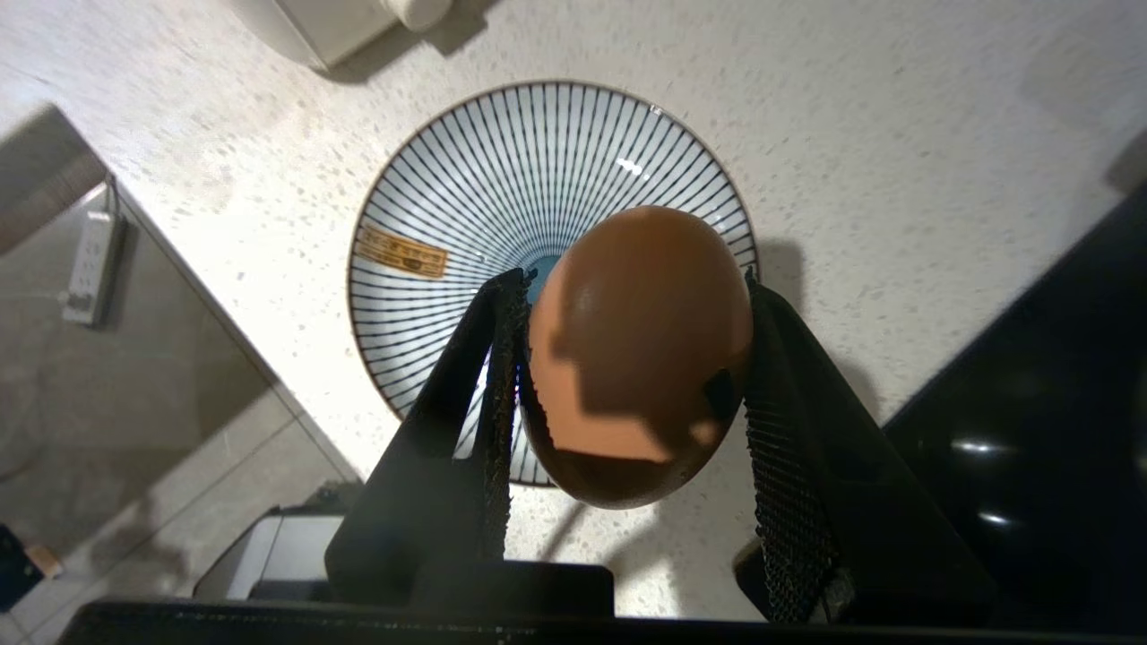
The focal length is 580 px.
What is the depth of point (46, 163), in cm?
31.1
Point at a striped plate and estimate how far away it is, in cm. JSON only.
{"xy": [547, 155], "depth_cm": 27.6}
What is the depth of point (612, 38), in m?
0.300
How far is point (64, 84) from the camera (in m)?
0.289
